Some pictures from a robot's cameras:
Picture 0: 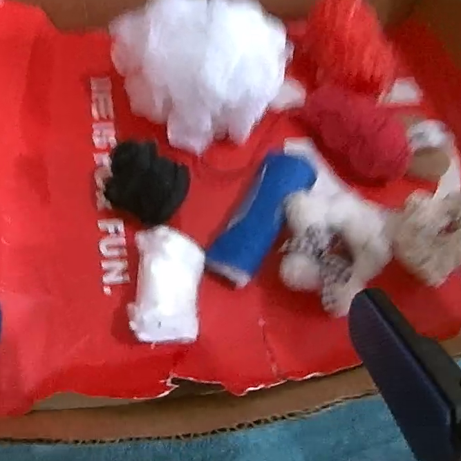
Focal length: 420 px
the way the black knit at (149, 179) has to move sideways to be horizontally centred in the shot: right.
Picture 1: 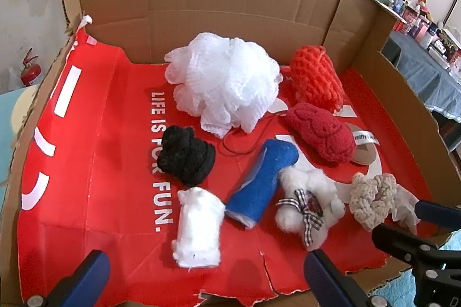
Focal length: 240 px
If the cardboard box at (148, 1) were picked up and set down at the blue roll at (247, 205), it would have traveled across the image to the right.
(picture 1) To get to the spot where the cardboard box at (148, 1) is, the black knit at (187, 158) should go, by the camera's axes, 2 inches to the left, 6 inches up and 1 inch forward.
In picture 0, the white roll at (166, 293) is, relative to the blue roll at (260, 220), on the left.
